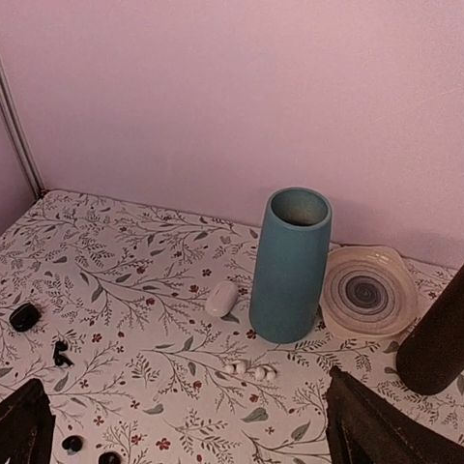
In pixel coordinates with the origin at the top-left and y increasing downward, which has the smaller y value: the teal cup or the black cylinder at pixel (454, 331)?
The teal cup.

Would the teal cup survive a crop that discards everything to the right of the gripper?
No.

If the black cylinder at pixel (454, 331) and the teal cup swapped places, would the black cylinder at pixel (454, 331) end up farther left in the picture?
Yes.

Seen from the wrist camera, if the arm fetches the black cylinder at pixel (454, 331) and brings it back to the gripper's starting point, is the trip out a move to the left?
No.

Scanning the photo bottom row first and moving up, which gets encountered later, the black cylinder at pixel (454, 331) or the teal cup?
The teal cup.

